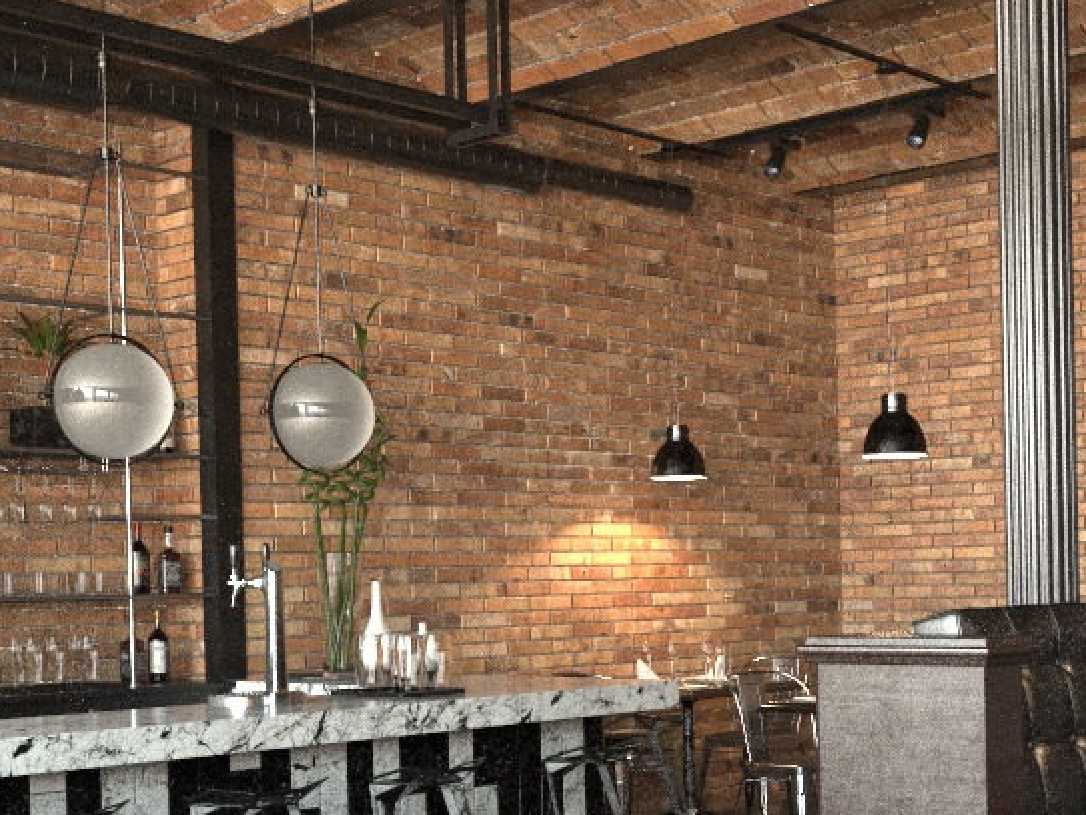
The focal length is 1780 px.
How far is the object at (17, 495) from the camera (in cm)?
679.9
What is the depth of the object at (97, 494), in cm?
704.1
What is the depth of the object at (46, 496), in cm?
688.4
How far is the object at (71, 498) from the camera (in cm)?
696.1
